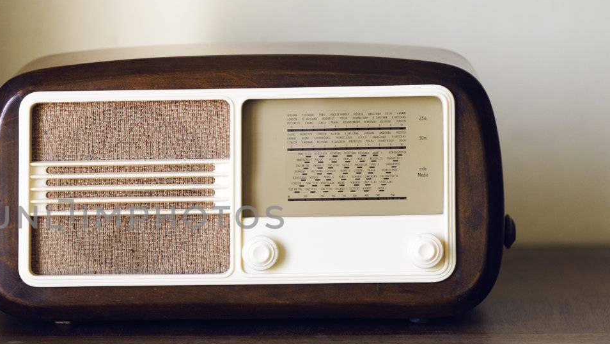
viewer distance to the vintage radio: 972 mm
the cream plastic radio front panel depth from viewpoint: 977 mm
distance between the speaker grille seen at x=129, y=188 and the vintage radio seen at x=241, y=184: 86 mm
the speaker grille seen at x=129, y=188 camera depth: 972 mm
